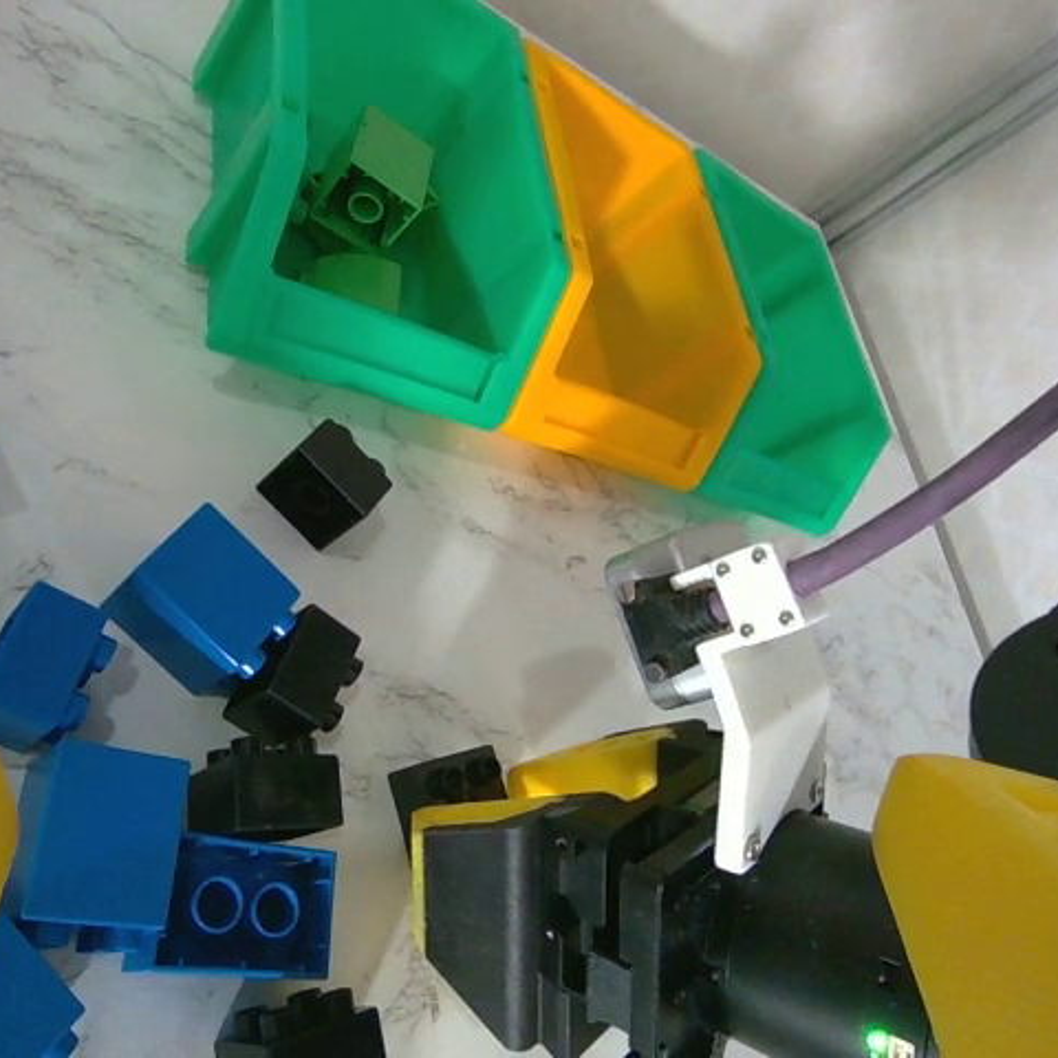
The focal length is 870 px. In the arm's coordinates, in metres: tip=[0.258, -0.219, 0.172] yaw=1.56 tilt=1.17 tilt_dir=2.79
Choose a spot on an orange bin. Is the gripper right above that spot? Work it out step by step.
Orange bin: pixel (638, 419)
Spot straight below the gripper: (75, 902)
Offset right in the image ≈ 0.187 m
Offset up in the image ≈ 0.208 m
Image right, in the arm's axes = (cos(yaw), sin(yaw)) = (cos(1.56), sin(1.56)) = (0.011, 1.000)
Image up, in the arm's axes = (-sin(yaw), cos(yaw)) = (-1.000, 0.011)
Move = offset right × image right + offset up × image up = 0.187 × (0.011, 1.000) + 0.208 × (-1.000, 0.011) = (-0.206, 0.189) m
Target = tip + move = (0.258, -0.219) + (-0.206, 0.189) = (0.052, -0.030) m
Distance to move = √((-0.206)² + 0.189²) = 0.280 m
Lined up (within 0.02 m)? 0.280 ≥ 0.02, so no
